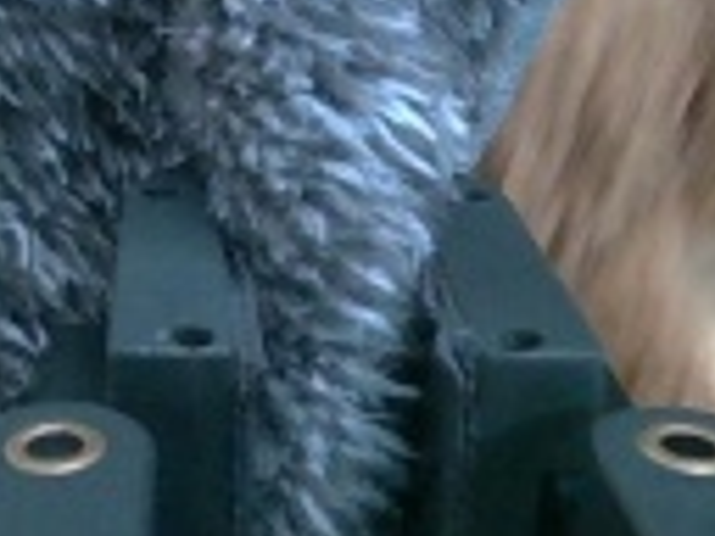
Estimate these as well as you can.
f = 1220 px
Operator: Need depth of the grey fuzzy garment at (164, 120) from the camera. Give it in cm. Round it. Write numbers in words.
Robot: eleven centimetres
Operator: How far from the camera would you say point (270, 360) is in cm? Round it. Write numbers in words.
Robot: nine centimetres
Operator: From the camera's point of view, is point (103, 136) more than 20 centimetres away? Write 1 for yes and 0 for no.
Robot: 0
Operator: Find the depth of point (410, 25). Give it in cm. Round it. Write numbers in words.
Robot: ten centimetres
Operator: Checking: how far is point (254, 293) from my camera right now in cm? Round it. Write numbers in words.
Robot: ten centimetres
